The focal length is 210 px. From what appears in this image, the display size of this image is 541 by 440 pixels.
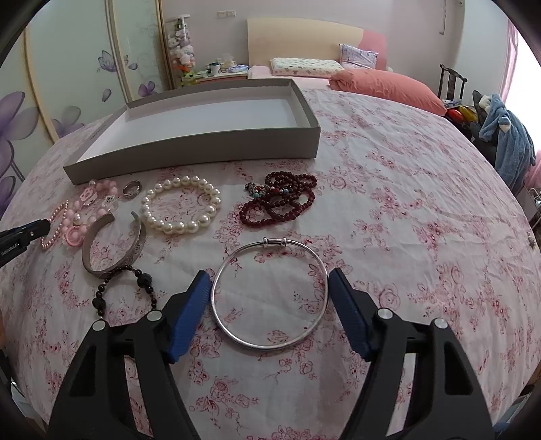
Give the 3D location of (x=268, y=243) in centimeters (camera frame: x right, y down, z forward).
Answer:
(-0.1, 1.6, 13.7)

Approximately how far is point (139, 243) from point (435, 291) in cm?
22.3

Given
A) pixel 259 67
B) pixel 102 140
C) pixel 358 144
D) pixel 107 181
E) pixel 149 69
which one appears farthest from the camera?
pixel 259 67

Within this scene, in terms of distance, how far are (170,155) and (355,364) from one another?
22.4cm

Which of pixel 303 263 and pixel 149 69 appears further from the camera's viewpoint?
pixel 149 69

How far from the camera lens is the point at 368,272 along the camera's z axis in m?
0.12

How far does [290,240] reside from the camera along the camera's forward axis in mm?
137

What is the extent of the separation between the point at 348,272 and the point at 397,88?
1253 millimetres

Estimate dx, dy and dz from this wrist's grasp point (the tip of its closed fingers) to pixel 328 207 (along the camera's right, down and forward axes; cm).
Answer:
(4.4, -4.6, 2.9)

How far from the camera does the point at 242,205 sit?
0.526ft

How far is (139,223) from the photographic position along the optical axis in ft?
0.47

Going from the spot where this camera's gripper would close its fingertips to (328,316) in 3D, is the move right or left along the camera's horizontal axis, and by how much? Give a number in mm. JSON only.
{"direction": "right", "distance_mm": 32}

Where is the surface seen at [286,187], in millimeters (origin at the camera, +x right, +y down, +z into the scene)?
(13, -26, 167)

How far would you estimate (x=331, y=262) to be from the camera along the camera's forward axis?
129 mm

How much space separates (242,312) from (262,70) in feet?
6.54

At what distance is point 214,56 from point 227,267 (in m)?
2.31

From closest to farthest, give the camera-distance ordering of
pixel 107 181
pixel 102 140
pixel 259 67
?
1. pixel 107 181
2. pixel 102 140
3. pixel 259 67

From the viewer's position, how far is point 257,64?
165.7cm

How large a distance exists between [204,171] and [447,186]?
0.28 meters

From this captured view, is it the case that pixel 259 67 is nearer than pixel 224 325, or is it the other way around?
pixel 224 325

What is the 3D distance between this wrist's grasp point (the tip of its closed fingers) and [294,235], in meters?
0.03

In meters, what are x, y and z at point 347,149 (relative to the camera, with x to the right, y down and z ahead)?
(0.085, -0.077, 0.211)

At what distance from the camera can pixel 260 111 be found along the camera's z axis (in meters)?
0.27

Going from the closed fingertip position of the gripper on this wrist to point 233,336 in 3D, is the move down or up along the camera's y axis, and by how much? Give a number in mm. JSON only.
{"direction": "down", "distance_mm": 27}

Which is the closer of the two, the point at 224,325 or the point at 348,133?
the point at 224,325

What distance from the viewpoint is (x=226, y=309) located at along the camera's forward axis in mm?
111

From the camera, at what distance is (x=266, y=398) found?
0.08m
